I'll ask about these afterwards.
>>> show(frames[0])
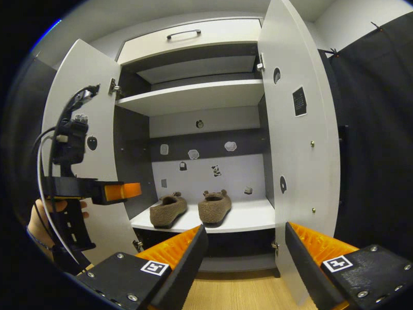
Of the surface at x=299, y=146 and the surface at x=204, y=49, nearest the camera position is the surface at x=299, y=146.
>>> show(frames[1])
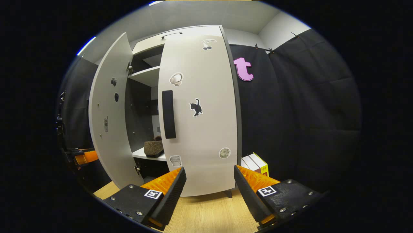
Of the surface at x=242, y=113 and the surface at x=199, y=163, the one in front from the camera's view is the surface at x=199, y=163.
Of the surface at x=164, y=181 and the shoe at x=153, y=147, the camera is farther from the shoe at x=153, y=147.
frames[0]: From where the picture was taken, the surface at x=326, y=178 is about 143 millimeters away.
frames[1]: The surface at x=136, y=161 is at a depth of 418 millimeters.
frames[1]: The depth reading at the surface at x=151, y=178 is 470 millimeters.
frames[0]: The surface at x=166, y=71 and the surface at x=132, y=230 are 712 millimeters apart.
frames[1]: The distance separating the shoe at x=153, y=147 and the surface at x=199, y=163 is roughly 210 millimeters.
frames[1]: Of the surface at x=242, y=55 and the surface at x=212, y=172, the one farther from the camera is the surface at x=242, y=55.
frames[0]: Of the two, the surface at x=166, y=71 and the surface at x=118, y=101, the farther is the surface at x=166, y=71.
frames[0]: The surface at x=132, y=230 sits 481 millimeters from the camera.
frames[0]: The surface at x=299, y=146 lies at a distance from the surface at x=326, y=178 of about 90 millimeters.
